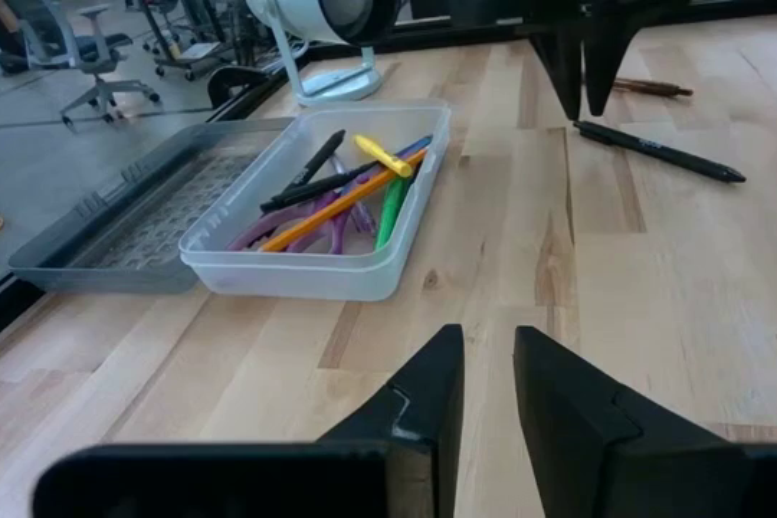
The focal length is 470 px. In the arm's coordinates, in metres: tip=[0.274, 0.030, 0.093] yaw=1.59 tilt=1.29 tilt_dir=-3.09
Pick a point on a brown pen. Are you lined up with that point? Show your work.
Brown pen: pixel (651, 87)
Spot straight below the gripper: below the picture
Offset right in the picture ≈ 0.172 m
Offset up in the picture ≈ 0.367 m
Picture right, in the arm's axes = (cos(yaw), sin(yaw)) = (cos(1.59), sin(1.59)) = (-0.019, 1.000)
Picture up, in the arm's axes = (-sin(yaw), cos(yaw)) = (-1.000, -0.019)
Move = offset right × picture right + offset up × picture up = 0.172 × (-0.019, 1.000) + 0.367 × (-1.000, -0.019) = (-0.370, 0.165) m
Goal = tip + move = (0.274, 0.030) + (-0.370, 0.165) = (-0.096, 0.195) m
Distance to move = √((-0.370)² + 0.165²) = 0.405 m
Lined up (within 0.02 m)? 0.405 ≥ 0.02, so no
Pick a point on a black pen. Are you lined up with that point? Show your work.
Black pen: pixel (658, 150)
Spot straight below the gripper: below the picture
Offset right in the picture ≈ 0.138 m
Offset up in the picture ≈ 0.249 m
Picture right, in the arm's axes = (cos(yaw), sin(yaw)) = (cos(1.59), sin(1.59)) = (-0.019, 1.000)
Picture up, in the arm's axes = (-sin(yaw), cos(yaw)) = (-1.000, -0.019)
Move = offset right × picture right + offset up × picture up = 0.138 × (-0.019, 1.000) + 0.249 × (-1.000, -0.019) = (-0.252, 0.133) m
Goal = tip + move = (0.274, 0.030) + (-0.252, 0.133) = (0.022, 0.163) m
Distance to move = √((-0.252)² + 0.133²) = 0.285 m
Lined up (within 0.02 m)? 0.285 ≥ 0.02, so no
